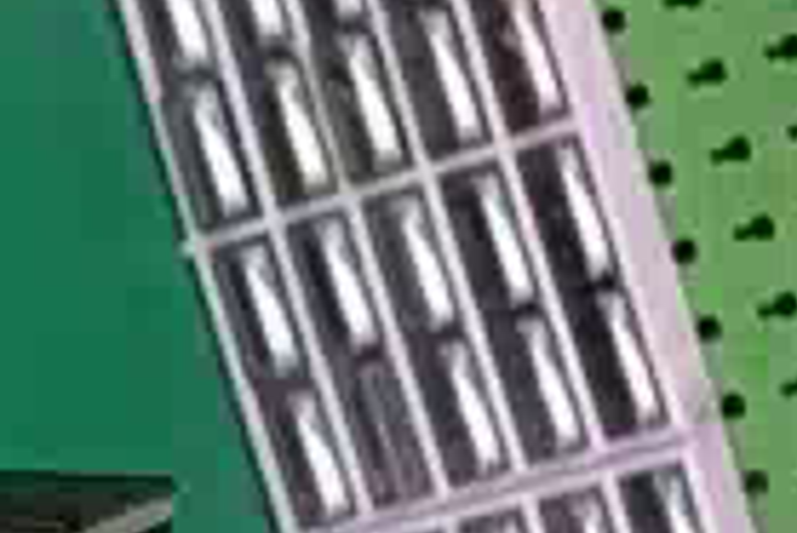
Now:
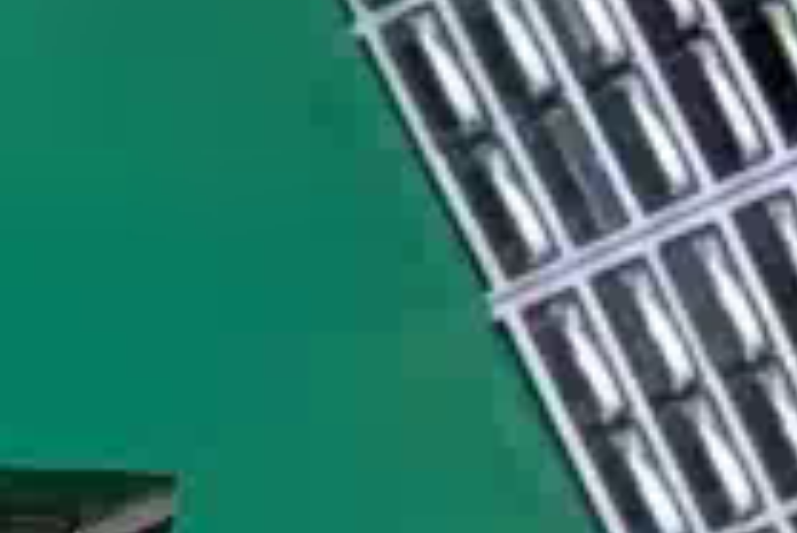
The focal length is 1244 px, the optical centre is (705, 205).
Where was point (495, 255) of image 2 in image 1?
[290, 503]
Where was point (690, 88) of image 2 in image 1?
[515, 366]
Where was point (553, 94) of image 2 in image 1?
[374, 348]
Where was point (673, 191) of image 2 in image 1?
[481, 469]
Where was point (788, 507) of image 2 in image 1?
out of view
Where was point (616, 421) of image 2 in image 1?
out of view
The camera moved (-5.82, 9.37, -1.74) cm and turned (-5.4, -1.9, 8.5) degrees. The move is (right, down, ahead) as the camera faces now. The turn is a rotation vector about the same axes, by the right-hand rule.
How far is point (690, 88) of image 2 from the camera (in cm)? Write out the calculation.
Match in image 1: (515, 366)
Lens distortion: small
Corrected for the turn = (515, 366) rotated by (5.4, 1.9, -8.5) degrees = (575, 271)
Disparity in y = 271 - 88 = 183 px
Pixels from centre = 271 - 205 = 66 px
Depth = (focal length * move down - pixels from centre * move ahead) / disparity = (1244 * 9.37 - 66 * (-1.74)) / 183 = (11656.28 - (-114.84)) / 183 = 11771.12 / 183 = 64.3 cm
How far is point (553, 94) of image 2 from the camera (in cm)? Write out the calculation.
Match in image 1: (374, 348)
Lens distortion: small
Corrected for the turn = (374, 348) rotated by (5.4, 1.9, -8.5) degrees = (436, 273)
Disparity in y = 273 - 94 = 179 px
Pixels from centre = 273 - 205 = 68 px
Depth = (focal length * move down - pixels from centre * move ahead) / disparity = (1244 * 9.37 - 68 * (-1.74)) / 179 = (11656.28 - (-118.32)) / 179 = 11774.6 / 179 = 65.8 cm
